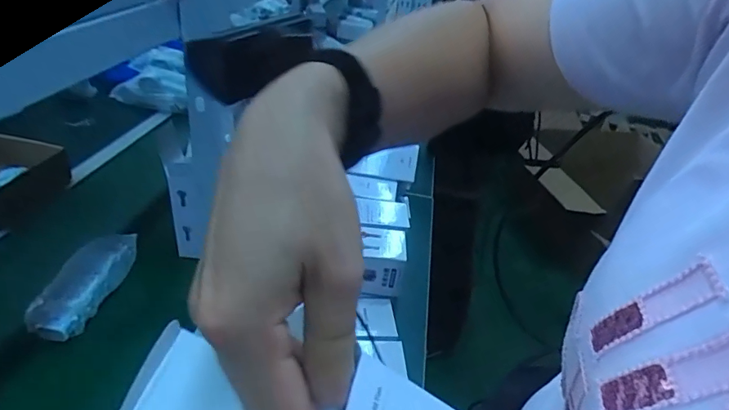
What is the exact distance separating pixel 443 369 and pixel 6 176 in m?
1.454

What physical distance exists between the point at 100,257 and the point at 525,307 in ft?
5.344

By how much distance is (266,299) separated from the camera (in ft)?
0.528

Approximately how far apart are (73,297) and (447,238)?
44.72 inches

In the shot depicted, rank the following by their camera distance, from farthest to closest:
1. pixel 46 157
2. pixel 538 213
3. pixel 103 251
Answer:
1. pixel 538 213
2. pixel 46 157
3. pixel 103 251

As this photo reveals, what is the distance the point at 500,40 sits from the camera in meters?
0.321

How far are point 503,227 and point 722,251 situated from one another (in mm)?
1628

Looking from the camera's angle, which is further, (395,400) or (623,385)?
(395,400)

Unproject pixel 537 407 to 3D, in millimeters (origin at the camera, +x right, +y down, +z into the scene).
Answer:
(120, 141, 324)

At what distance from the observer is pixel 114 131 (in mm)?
1148

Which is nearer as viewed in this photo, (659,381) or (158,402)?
(659,381)

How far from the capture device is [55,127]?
107.3 cm

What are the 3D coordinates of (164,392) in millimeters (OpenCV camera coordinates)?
(-101, 95, 236)

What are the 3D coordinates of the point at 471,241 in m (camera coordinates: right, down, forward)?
(0.374, 0.128, 1.637)

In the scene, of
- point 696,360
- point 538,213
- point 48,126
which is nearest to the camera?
point 696,360

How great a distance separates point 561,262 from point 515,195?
435 millimetres

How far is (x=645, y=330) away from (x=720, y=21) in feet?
0.468

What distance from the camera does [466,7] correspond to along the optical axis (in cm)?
32.4

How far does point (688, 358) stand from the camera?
0.501ft

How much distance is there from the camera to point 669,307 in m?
0.163

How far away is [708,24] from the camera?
8.31 inches

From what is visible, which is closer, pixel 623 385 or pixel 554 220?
pixel 623 385

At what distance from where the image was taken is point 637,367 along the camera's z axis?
164 millimetres
